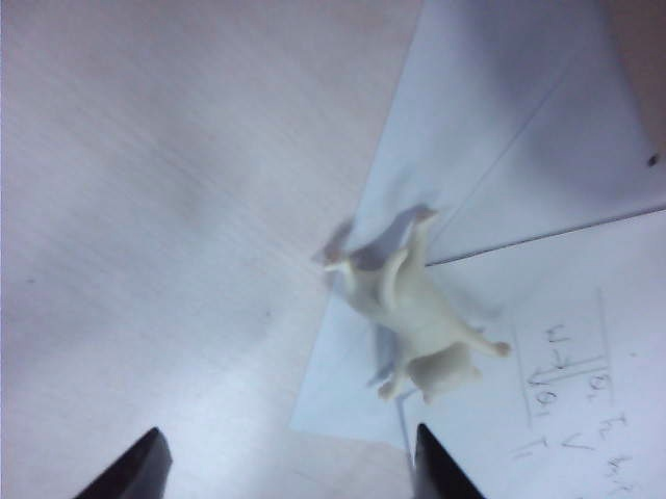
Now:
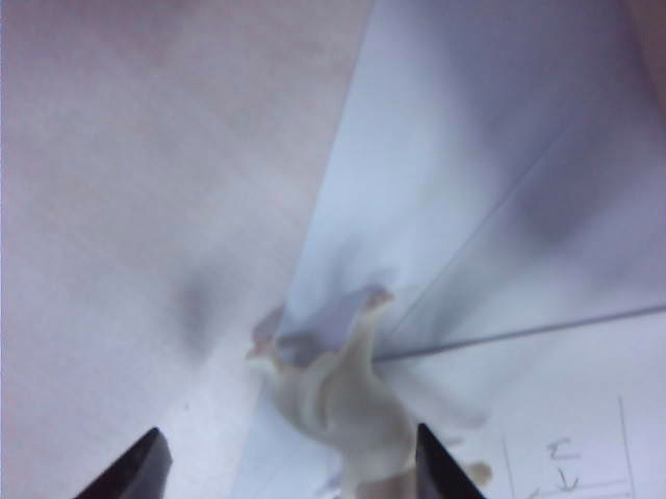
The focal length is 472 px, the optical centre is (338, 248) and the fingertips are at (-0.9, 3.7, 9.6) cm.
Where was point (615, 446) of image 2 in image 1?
[595, 330]
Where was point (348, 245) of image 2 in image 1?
[403, 172]
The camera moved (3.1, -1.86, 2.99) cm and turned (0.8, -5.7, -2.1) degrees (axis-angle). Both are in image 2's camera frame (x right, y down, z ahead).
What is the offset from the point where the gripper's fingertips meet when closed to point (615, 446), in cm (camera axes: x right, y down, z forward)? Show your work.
Same point in image 1: (595, 330)
Lens distortion: small
With the camera's turn undone = (595, 330) rotated by (-0.8, 5.7, 2.1) degrees = (657, 353)
Shift in y = 353 − 446 = -93 px
Pixels from centre = 353 − 248 = 105 px
Depth = (focal length × move down − pixels from centre × move ahead) ÷ shift = (472 × (-1.86) − 105 × 2.99) ÷ (-93) = (-877.92 − 313.95) ÷ (-93) = -1191.87 ÷ (-93) = 12.8 cm
Right of the camera = (x − centre x) × depth ÷ focal length = (615 − 338) × 12.8 ÷ 472 = 7.5 cm
Down from the camera = (y − centre y) × depth ÷ focal length = (446 − 248) × 12.8 ÷ 472 = 5.4 cm
From the fingertips = (right, down, depth) − fingertips = (7.5, 5.4, 12.8) − (-0.9, 3.7, 9.6) = (8.4, 1.7, 3.2) cm
Would the fingertips close on that exact spot? no
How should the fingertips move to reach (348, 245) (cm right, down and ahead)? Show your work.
Same point in image 1: (403, 172)
Lens distortion: small
With the camera's turn undone = (403, 172) rotated by (-0.8, 5.7, 2.1) degrees = (454, 181)
Shift in x = 454 − 348 = 106 px
Pixels from centre = 454 − 338 = 116 px
Depth = (focal length × move right − pixels from centre × move ahead) ÷ shift = (472 × 3.1 − 116 × 2.99) ÷ 106 = (1463.2 − 346.84) ÷ 106 = 1116.36 ÷ 106 = 10.5 cm
Right of the camera = (x − centre x) × depth ÷ focal length = (348 − 338) × 10.5 ÷ 472 = 0.2 cm
Down from the camera = (y − centre y) × depth ÷ focal length = (245 − 248) × 10.5 ÷ 472 = -0.1 cm
From the fingertips = (right, down, depth) − fingertips = (0.2, -0.1, 10.5) − (-0.9, 3.7, 9.6) = (1.1, -3.8, 0.9) cm
Would the fingertips close on that exact spot? no
